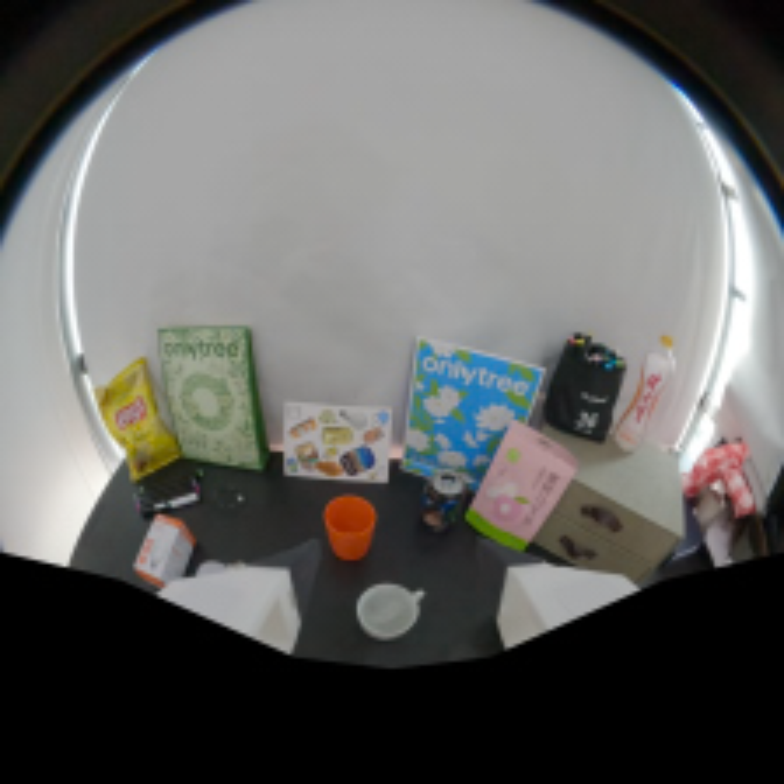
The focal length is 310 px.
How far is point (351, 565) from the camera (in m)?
0.432
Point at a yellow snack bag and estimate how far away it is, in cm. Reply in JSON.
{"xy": [134, 418], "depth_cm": 45.4}
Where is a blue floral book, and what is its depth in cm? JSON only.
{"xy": [467, 407], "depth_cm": 50.2}
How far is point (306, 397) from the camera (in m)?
0.559
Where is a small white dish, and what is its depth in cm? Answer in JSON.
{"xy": [390, 610], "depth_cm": 34.5}
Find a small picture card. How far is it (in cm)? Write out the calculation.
Location: (337, 442)
Edge pixels: (285, 442), (390, 442)
Span in pixels = 390 - 285 = 105 px
Physical span: about 20.6 cm
Depth = focal length * physical span / span in pixels = 310 * 20.6 / 105 = 60.8 cm
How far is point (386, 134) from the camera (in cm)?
32.4
